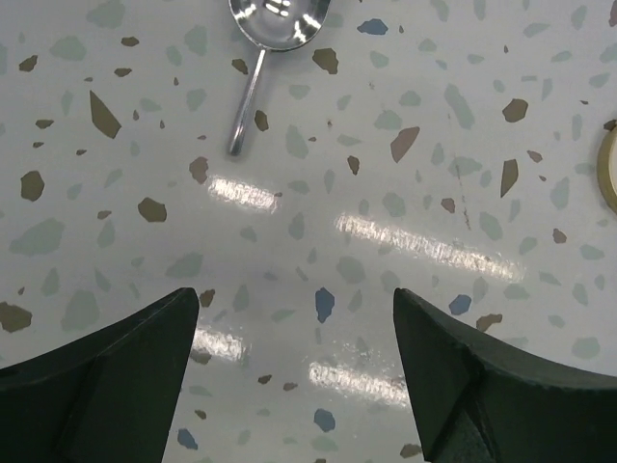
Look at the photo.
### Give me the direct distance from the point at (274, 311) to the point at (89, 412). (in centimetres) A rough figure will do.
16 centimetres.

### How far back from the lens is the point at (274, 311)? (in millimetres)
238 millimetres.

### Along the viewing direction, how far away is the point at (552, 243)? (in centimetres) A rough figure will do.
25 centimetres.

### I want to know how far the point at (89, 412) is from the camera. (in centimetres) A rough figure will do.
7 centimetres.

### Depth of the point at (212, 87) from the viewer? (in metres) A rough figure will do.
0.24 metres.

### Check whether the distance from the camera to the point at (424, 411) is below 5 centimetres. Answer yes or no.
No.

